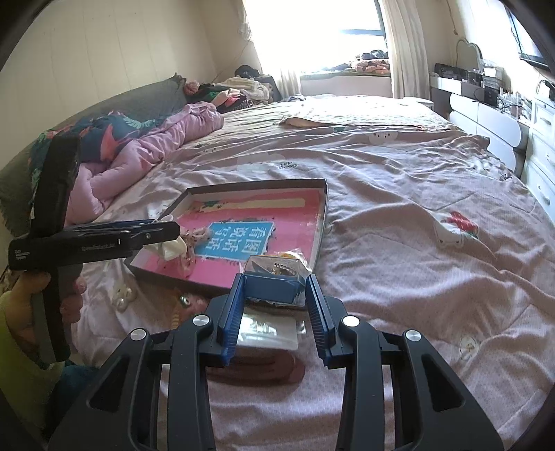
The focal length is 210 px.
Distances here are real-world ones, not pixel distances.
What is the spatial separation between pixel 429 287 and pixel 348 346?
0.604 ft

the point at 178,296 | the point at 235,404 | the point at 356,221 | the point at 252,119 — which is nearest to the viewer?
the point at 235,404

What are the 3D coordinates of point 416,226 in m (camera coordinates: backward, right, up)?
(-0.257, 0.202, 0.002)

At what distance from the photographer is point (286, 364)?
0.16 meters

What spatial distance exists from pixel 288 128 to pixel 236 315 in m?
0.87

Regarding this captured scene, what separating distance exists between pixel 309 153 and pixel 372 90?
8.065 ft

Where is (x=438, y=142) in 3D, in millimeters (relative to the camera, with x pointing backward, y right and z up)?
(-459, 489, 256)

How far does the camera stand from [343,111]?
933mm

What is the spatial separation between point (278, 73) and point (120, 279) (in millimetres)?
2830

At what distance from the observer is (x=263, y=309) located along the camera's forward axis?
0.715ft

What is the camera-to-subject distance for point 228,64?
7.548 feet

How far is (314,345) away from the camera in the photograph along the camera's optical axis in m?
0.18

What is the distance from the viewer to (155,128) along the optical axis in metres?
0.91

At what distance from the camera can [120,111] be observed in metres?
1.23

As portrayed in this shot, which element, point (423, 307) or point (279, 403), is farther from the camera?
point (423, 307)

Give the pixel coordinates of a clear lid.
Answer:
(274, 278)

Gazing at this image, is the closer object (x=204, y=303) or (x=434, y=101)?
(x=204, y=303)

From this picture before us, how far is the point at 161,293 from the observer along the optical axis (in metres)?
0.27
